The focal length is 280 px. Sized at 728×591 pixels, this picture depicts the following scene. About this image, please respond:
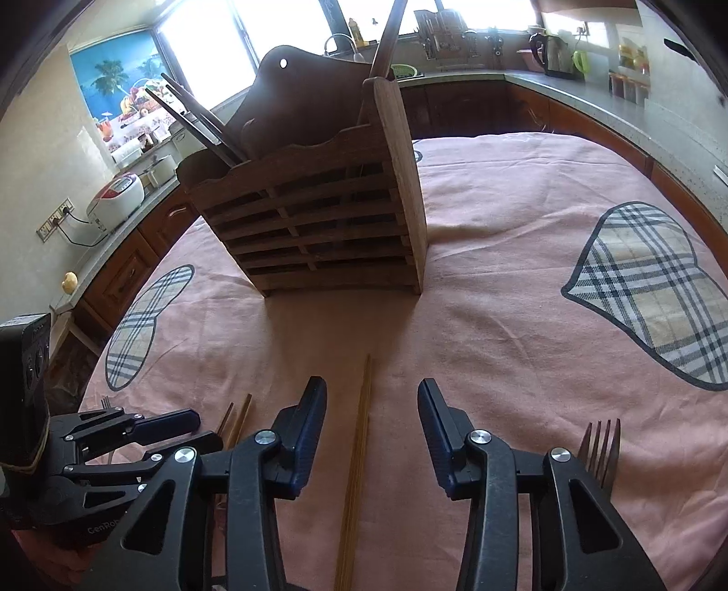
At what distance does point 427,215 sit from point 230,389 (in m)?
0.220

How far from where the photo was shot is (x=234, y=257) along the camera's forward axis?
20.6 centimetres

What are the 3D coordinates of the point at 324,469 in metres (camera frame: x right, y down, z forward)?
(-0.024, 0.083, 0.130)

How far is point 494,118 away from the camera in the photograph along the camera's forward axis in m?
0.923

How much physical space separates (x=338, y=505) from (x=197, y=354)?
0.179 m

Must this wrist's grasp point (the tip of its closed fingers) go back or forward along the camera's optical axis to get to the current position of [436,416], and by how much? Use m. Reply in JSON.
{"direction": "back", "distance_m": 0.036}

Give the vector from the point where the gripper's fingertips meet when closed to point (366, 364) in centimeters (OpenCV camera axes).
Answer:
(-0.3, -0.5, 3.5)

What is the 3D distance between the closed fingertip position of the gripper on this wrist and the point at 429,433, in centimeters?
4.0

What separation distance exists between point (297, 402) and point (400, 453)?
0.231 feet

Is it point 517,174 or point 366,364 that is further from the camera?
point 517,174

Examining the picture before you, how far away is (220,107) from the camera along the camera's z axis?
4.876 ft

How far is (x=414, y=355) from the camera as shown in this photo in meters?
0.161

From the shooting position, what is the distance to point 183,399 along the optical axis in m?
0.186

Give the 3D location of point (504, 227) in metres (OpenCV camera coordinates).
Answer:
(0.113, -0.071, 0.207)

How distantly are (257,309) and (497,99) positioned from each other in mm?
1270

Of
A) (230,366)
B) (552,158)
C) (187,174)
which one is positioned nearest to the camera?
(187,174)

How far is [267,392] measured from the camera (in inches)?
6.74

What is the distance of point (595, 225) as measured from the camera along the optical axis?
0.585 ft

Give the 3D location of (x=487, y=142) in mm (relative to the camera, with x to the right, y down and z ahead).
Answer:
(177, -256, 339)

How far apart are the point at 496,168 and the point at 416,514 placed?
338 mm

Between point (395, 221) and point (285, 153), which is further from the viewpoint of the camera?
point (395, 221)

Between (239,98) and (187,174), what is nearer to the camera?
(187,174)

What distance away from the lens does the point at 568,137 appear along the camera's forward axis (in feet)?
1.025

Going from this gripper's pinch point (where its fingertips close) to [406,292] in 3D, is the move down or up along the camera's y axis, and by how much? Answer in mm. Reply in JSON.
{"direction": "up", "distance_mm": 50}

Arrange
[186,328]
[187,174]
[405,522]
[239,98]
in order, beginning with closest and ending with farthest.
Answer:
[405,522] < [187,174] < [186,328] < [239,98]

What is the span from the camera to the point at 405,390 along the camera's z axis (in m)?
0.148
